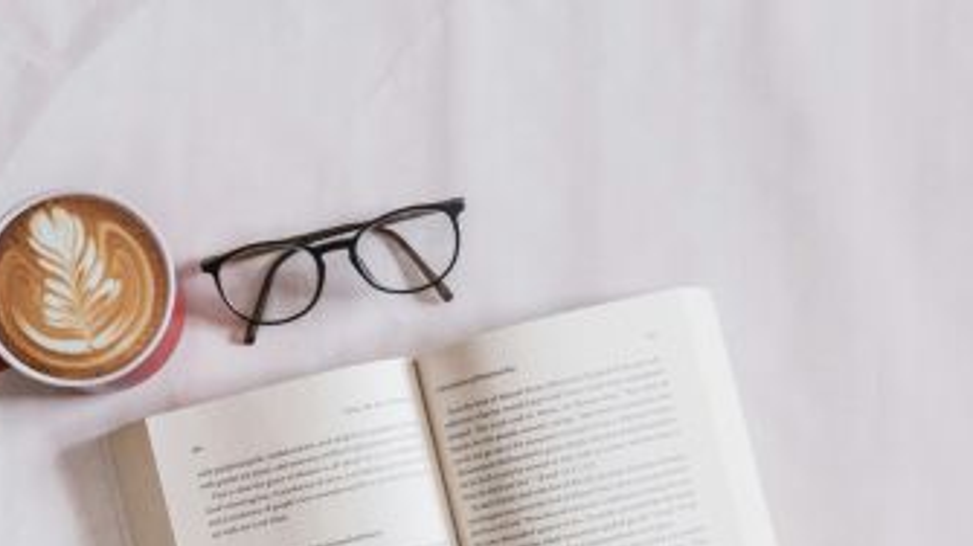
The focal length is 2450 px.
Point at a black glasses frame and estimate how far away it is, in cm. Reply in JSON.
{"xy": [341, 242], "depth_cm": 124.3}
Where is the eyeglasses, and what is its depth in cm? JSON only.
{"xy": [367, 248], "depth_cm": 126.3}
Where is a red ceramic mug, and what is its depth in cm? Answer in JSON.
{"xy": [74, 297], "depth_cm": 118.3}
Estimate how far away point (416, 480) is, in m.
1.236
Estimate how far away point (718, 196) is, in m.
1.272
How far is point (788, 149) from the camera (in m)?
1.276
